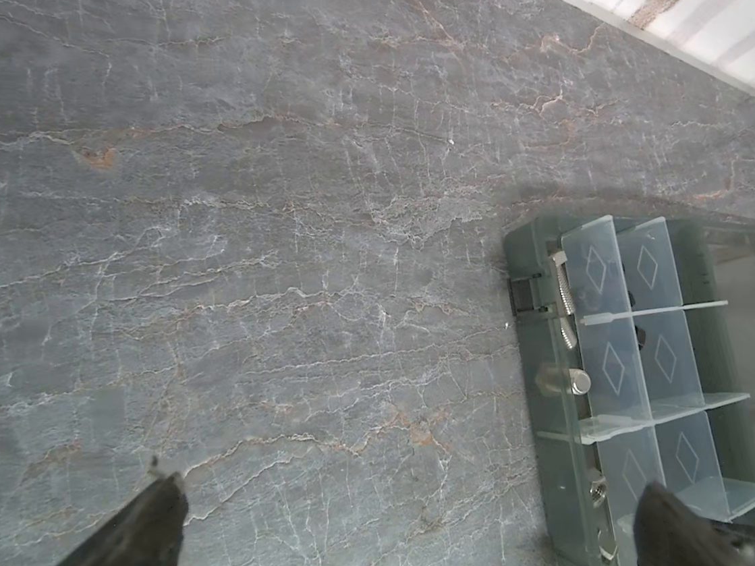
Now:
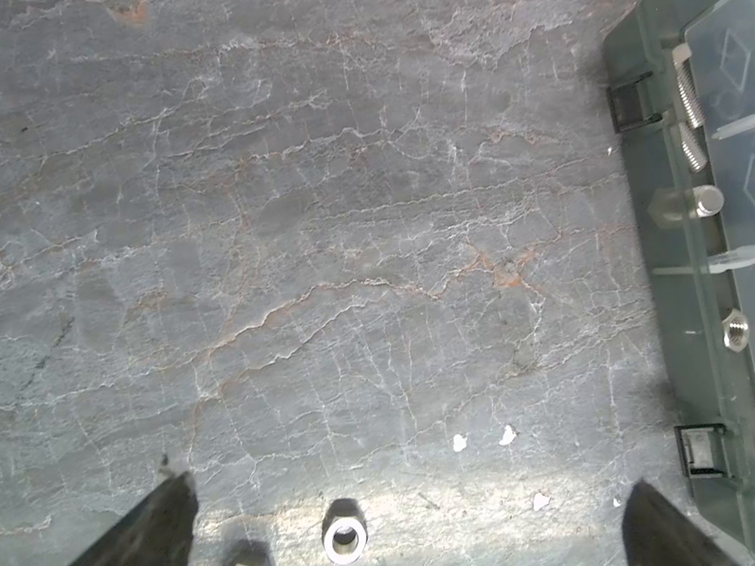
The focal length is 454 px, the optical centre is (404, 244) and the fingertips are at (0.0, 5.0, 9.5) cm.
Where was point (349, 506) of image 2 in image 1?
out of view
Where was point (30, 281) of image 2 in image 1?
out of view
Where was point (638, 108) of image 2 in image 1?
[530, 299]
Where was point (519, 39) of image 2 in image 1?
[442, 227]
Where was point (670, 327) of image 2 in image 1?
[549, 483]
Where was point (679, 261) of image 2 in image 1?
[558, 428]
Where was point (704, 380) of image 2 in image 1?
[576, 532]
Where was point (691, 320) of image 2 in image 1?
[566, 478]
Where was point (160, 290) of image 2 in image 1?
[73, 442]
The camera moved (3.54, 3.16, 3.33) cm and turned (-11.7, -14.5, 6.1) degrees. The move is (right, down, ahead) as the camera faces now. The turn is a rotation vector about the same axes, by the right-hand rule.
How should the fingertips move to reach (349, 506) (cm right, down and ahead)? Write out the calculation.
In image 1: out of view, so can't triangulate
Depth ≈ 24.4 cm
Right of the camera ≈ -3.0 cm
Down from the camera ≈ 13.2 cm
From the fingertips = (right, down, depth) − fingertips = (-3.0, 13.2, 24.4) − (0.0, 5.0, 9.5) = (-3.0, 8.2, 14.9) cm
If I closed now, would that point be between the fingertips? no
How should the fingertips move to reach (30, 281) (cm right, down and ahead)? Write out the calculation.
In image 1: out of view, so can't triangulate
Depth ≈ 22.4 cm
Right of the camera ≈ -18.6 cm
Down from the camera ≈ 1.7 cm
From the fingertips = (right, down, depth) − fingertips = (-18.6, 1.7, 22.4) − (0.0, 5.0, 9.5) = (-18.6, -3.3, 12.9) cm
If I closed now, would that point be between the fingertips? no
